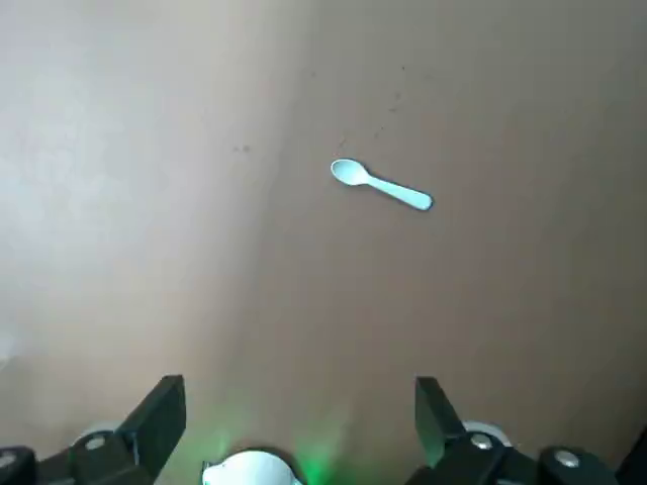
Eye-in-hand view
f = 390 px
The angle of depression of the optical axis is 73 deg.
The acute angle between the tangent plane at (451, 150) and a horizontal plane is 0 deg.
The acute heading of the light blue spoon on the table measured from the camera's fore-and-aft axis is 61 deg.
